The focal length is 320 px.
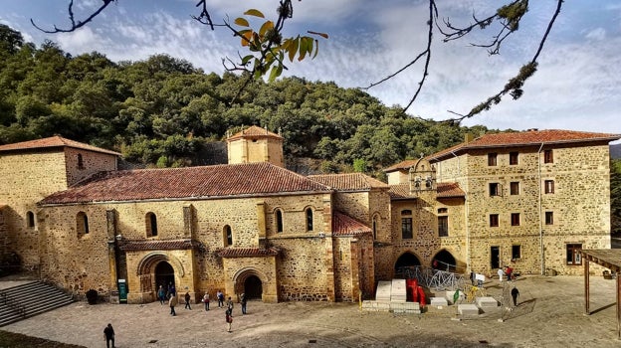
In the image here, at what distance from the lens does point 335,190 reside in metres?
19.0

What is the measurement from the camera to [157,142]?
40.1m

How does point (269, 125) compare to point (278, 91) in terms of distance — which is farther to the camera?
point (278, 91)

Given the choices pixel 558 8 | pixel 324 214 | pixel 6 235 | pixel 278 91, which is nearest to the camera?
pixel 558 8

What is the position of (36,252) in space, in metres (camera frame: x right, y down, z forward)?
(-17.23, 4.91, 20.27)

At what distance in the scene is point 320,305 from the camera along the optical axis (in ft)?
53.5

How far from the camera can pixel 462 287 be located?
18.5 meters

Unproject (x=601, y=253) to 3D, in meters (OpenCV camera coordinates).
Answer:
(12.34, 3.35, 13.67)

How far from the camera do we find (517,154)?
824 inches

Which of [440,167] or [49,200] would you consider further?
[440,167]

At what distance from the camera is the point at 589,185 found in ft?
66.8

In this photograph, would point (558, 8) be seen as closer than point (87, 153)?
Yes

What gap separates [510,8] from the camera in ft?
8.26

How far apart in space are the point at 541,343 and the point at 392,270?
983 centimetres

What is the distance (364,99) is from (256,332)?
60.6m

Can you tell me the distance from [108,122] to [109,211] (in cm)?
2705

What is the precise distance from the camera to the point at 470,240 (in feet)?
68.8

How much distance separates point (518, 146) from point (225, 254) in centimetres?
1923

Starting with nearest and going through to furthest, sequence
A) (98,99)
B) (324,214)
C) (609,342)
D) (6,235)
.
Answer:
(609,342) → (324,214) → (6,235) → (98,99)

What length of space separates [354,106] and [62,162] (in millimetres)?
47595

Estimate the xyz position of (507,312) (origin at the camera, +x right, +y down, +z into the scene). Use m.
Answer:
(9.08, 6.41, 14.89)

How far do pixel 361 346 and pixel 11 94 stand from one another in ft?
142

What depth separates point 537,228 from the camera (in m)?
20.8
